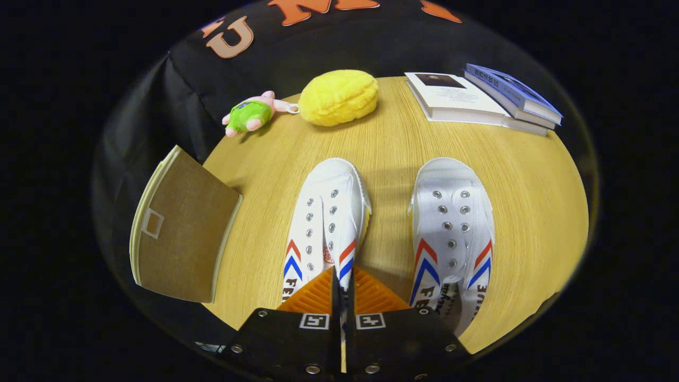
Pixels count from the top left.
<question>Hey, which is nearer the camera, the spot at pixel <243, 86> or the spot at pixel <222, 185>? Reply in plain English.</question>
<answer>The spot at pixel <222, 185>, by the look of it.</answer>
<question>Estimate the camera's range to the spot at pixel <369, 85>. Reply in plain English.</question>
<answer>About 9.6 inches from the camera.</answer>
<question>Which sits in front relative to the camera, the spot at pixel <372, 108> or the spot at pixel <351, 80>? Reply in plain English.</question>
<answer>Pretty sure it's the spot at pixel <351, 80>.</answer>
<question>Who's closer to the camera, the spot at pixel <245, 178> or the spot at pixel <440, 231>? Reply in plain English.</question>
<answer>the spot at pixel <440, 231></answer>
<question>How far is it from the spot at pixel <372, 108> over to the spot at pixel <245, 178>? Reply in plain English.</question>
<answer>approx 12.1 inches</answer>
